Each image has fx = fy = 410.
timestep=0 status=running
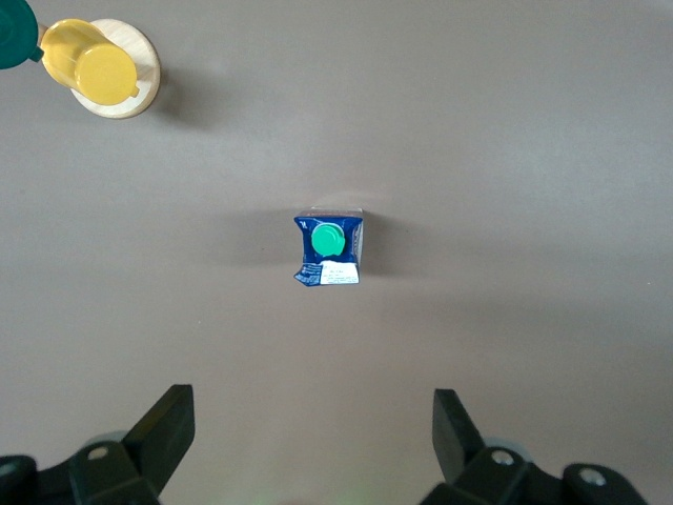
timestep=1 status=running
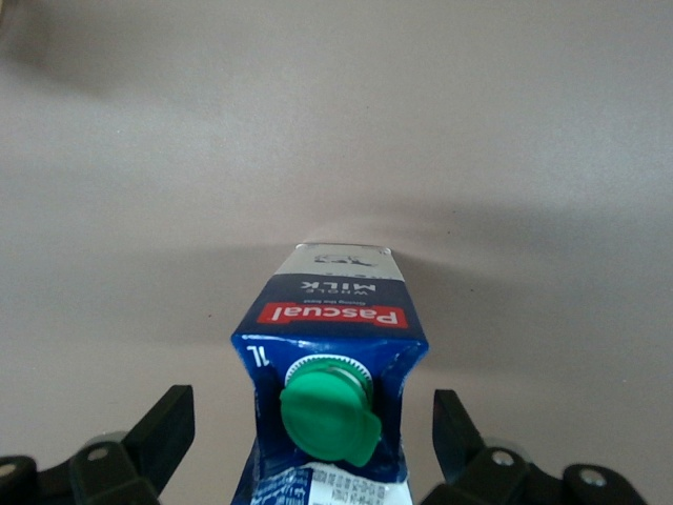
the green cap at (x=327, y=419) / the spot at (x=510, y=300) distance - 24.3 centimeters
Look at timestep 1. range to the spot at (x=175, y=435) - 13.4 centimeters
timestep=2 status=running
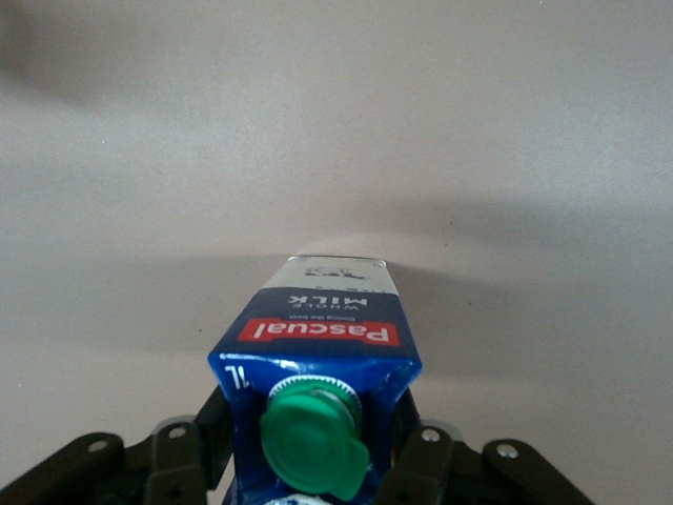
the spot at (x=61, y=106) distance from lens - 29.5 centimeters
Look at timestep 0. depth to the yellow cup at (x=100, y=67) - 43.4 centimeters
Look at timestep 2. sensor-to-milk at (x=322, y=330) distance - 14.5 centimeters
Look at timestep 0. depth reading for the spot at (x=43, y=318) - 64.0 centimeters
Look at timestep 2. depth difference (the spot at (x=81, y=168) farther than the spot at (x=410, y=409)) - 17.1 centimeters
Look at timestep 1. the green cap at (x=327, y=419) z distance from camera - 12.9 centimeters
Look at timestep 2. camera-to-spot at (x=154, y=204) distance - 30.7 centimeters
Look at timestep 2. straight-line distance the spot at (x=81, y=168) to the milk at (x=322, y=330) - 26.2 centimeters
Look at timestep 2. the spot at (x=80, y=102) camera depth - 29.4 centimeters
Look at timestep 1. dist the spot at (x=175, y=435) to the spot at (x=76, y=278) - 26.0 centimeters
